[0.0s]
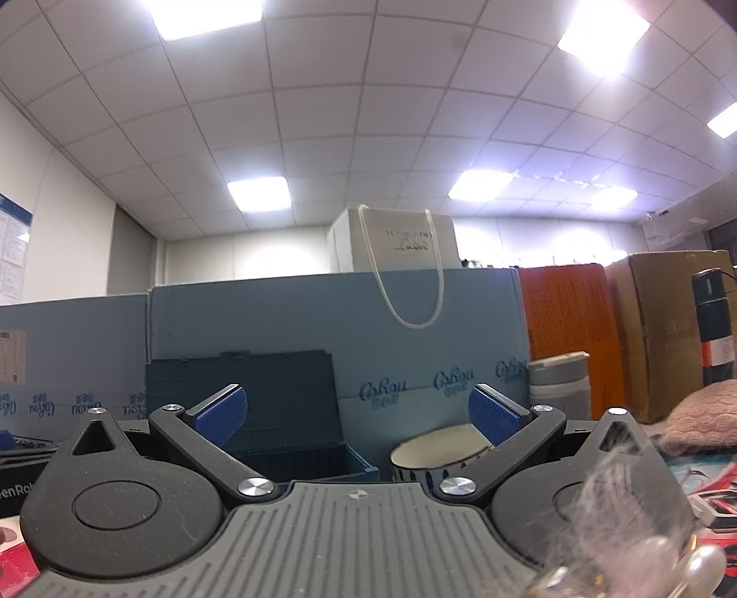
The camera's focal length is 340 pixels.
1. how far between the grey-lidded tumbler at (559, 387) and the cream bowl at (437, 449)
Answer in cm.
~16.1 cm.
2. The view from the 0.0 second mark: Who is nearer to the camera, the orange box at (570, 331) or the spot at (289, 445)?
The spot at (289, 445).
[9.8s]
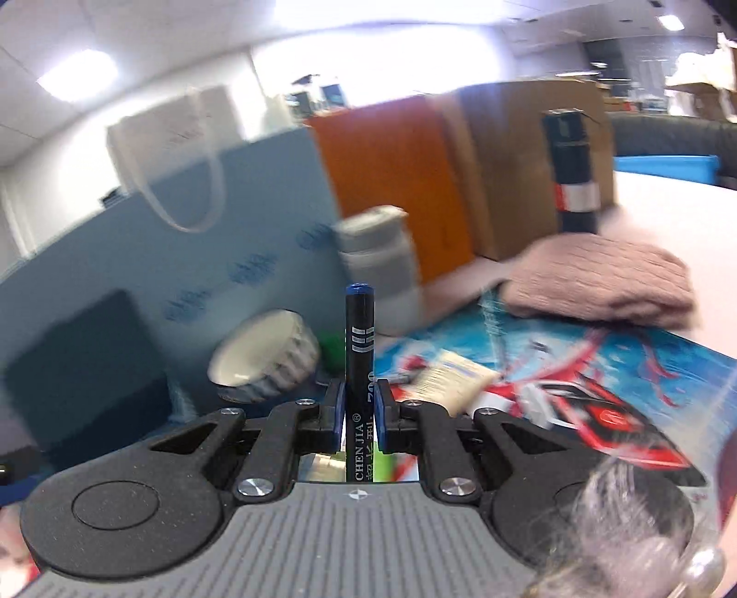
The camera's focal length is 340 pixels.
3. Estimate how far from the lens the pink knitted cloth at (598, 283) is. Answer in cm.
~29.7 cm.
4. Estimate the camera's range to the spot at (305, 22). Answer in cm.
~291.9 cm.
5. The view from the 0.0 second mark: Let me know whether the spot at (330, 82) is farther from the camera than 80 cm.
Yes.
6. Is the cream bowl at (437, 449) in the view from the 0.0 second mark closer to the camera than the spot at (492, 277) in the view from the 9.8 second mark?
Yes.
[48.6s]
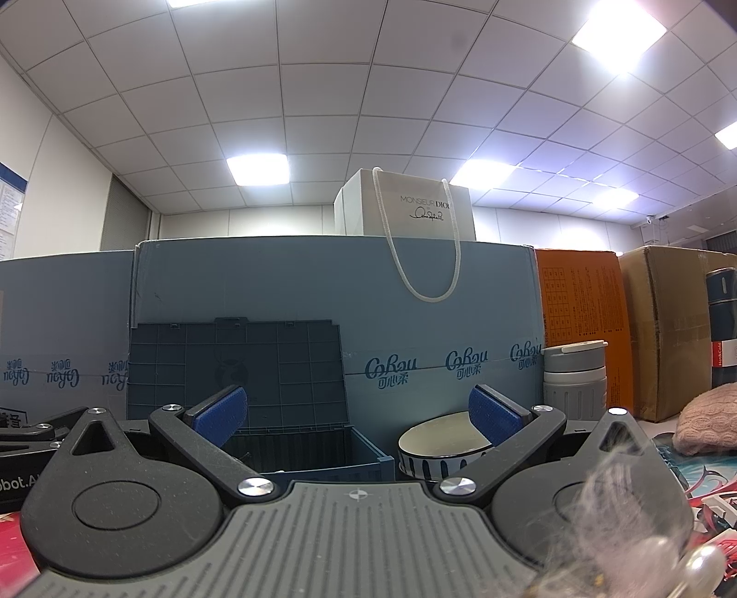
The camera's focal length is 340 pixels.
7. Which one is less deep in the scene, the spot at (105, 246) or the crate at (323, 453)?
The crate at (323, 453).
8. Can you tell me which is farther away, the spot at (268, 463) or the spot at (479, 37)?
The spot at (479, 37).
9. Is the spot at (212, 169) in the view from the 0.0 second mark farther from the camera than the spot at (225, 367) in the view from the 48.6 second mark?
Yes.
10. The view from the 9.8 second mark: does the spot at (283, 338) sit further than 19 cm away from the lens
Yes.
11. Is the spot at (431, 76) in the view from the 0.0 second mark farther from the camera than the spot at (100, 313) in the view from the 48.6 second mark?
Yes.
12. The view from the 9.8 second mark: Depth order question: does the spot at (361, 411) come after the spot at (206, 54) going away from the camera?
No.
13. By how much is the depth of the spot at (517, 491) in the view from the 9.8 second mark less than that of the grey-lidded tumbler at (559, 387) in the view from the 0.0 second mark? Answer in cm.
28.7 cm.
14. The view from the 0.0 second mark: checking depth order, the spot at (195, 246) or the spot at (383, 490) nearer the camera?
The spot at (383, 490).
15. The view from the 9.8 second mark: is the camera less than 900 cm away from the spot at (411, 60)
Yes.
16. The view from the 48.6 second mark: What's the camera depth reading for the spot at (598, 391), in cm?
~30.3 cm.
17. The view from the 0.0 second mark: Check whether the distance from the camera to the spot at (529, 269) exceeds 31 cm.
Yes.
